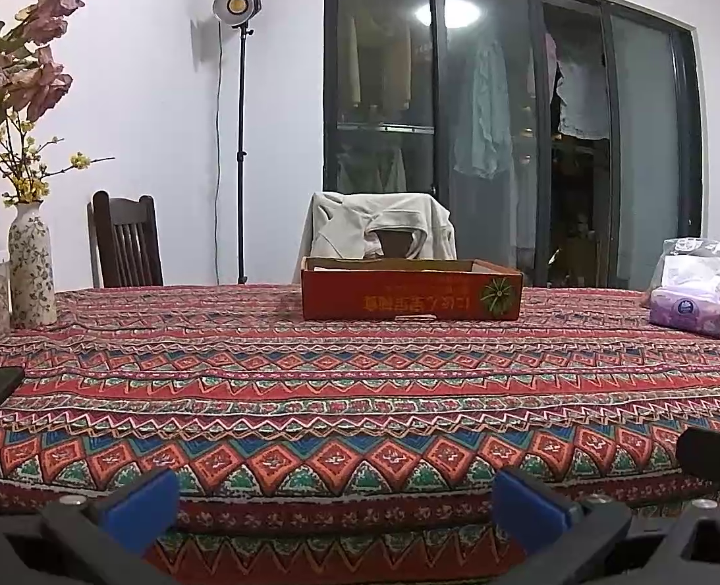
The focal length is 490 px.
pixel column 345, row 2 camera distance - 2274 mm
measured depth of pixel column 246, row 334 - 586 mm
pixel column 516, row 375 z distance from camera - 446 mm
